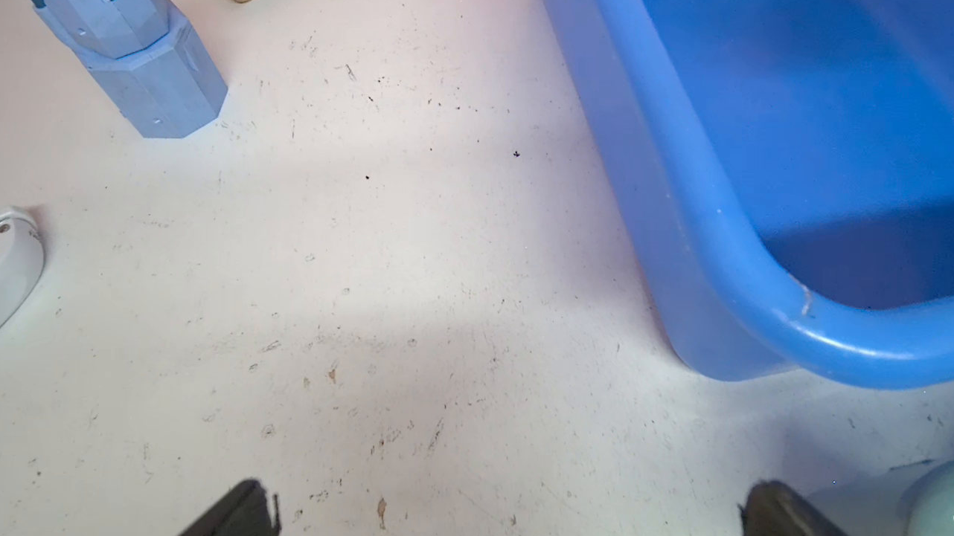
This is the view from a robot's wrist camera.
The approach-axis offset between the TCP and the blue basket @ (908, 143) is 243 mm.
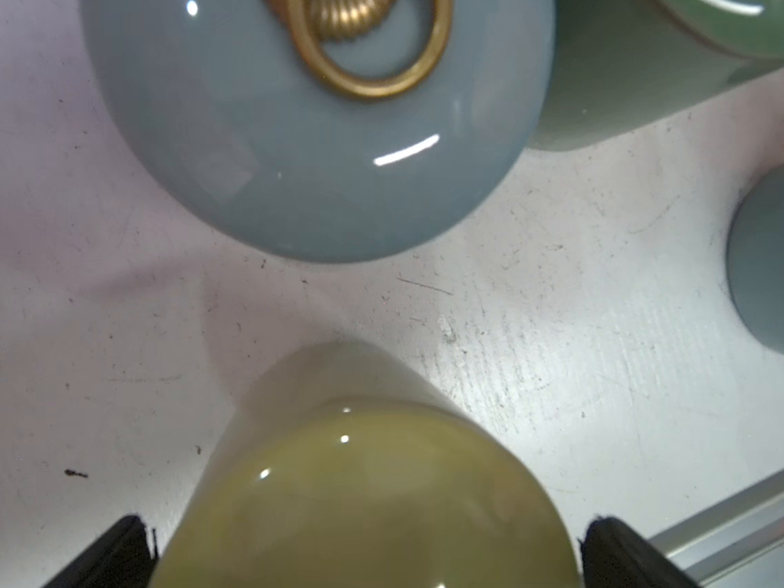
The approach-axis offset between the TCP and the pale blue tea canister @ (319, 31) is 11 mm.
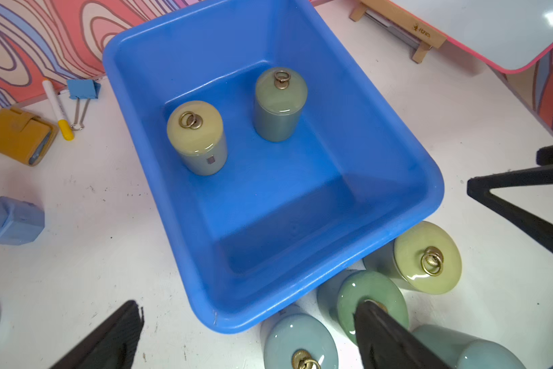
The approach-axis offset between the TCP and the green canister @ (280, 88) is 293 mm.
